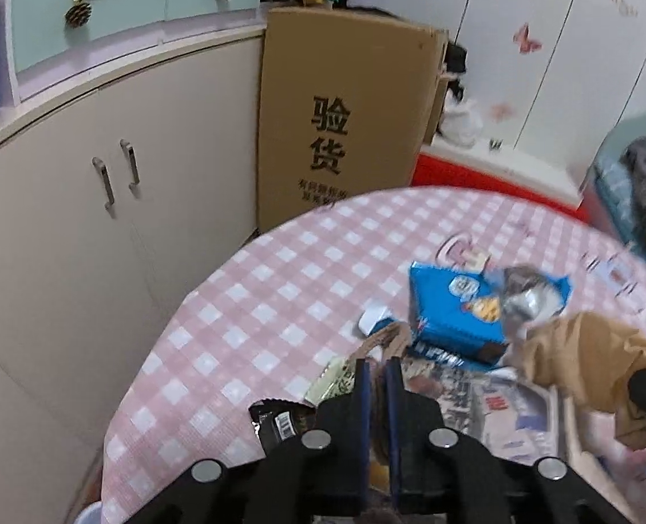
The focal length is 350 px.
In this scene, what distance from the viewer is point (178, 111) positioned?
2.152 feet

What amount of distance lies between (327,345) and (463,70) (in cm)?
134.1

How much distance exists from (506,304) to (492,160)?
1197mm

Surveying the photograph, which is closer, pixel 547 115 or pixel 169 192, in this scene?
pixel 169 192

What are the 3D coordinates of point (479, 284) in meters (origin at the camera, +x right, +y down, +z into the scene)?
(0.097, 0.014, 0.204)

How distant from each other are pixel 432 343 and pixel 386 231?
123 mm

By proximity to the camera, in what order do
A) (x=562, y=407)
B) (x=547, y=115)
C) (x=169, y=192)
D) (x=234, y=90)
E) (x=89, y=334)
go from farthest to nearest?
(x=547, y=115) > (x=234, y=90) > (x=169, y=192) > (x=89, y=334) > (x=562, y=407)

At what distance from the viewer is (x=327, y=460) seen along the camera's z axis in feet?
0.24

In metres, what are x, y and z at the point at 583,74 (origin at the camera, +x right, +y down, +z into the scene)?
(1.032, -0.812, 1.002)

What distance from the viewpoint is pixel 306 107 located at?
2.869 feet

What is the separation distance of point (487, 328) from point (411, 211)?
0.15 metres

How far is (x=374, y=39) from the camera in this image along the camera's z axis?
2.292ft

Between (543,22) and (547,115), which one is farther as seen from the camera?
(547,115)

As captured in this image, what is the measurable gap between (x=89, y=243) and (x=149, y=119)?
0.26 meters

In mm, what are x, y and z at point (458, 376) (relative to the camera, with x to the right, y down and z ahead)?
(62, 54, 150)

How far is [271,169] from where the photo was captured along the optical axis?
1043 mm

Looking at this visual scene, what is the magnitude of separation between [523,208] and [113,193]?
0.66 m

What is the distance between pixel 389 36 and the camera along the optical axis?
0.68m

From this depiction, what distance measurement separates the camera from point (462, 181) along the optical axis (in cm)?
118.6

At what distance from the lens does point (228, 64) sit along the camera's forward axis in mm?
735

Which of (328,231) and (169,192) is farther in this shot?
(169,192)

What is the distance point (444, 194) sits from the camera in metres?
0.33

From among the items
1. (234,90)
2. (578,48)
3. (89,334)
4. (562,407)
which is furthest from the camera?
(578,48)
